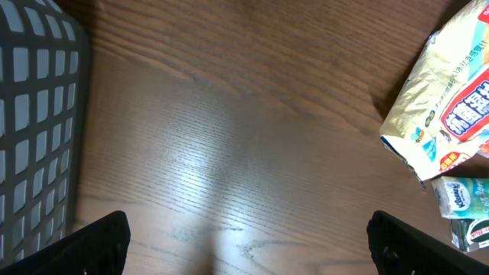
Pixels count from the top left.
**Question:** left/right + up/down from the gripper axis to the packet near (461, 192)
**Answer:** Right 27.7 centimetres, down 12.9 centimetres.

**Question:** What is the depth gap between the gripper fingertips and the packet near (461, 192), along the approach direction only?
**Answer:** 18.3 centimetres.

